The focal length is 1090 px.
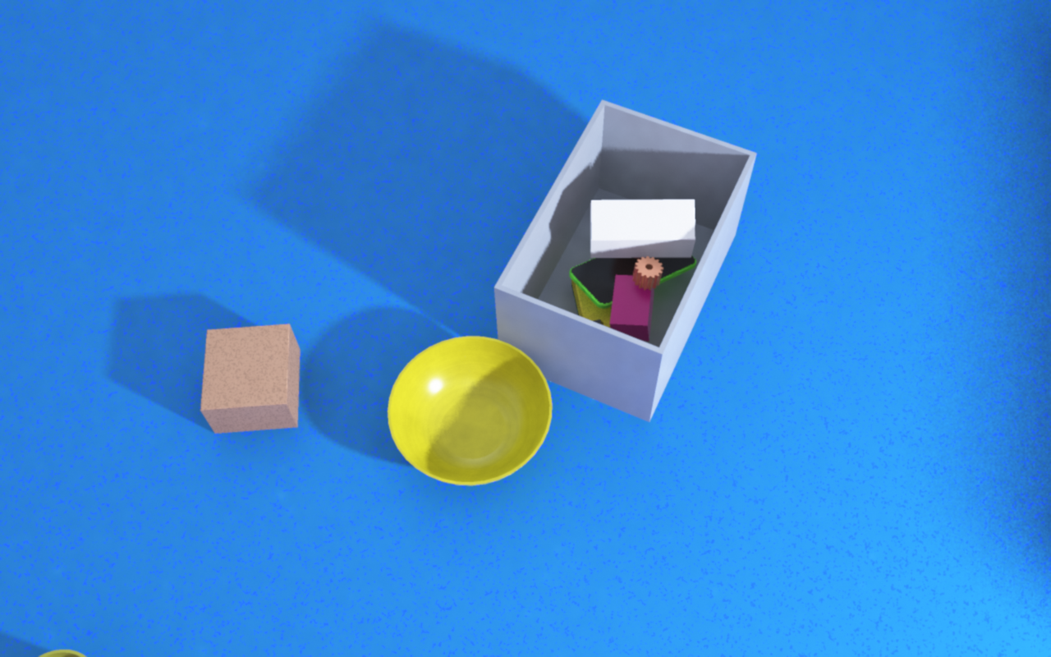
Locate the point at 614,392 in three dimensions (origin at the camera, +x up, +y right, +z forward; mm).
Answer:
(-75, 105, 1279)

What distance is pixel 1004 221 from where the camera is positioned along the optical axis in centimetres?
144.0

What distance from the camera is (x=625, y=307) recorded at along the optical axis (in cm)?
126.5

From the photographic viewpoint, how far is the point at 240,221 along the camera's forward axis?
4.793 feet

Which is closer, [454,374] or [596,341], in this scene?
[596,341]

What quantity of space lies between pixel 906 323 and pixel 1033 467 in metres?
0.226

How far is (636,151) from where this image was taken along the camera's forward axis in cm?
137.6

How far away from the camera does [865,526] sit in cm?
123.3

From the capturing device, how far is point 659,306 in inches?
54.32

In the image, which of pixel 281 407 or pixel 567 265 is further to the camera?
pixel 567 265

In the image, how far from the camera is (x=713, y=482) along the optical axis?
126.3cm

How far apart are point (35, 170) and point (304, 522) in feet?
2.196

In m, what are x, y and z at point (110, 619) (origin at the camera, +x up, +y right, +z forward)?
(-0.320, -0.457, 1.195)

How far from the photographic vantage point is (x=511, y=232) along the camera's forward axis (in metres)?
1.444

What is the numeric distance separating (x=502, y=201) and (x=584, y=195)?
124mm

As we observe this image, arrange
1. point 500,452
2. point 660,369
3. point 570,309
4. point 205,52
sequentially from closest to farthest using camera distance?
point 660,369
point 500,452
point 570,309
point 205,52

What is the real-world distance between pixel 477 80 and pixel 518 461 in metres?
0.617

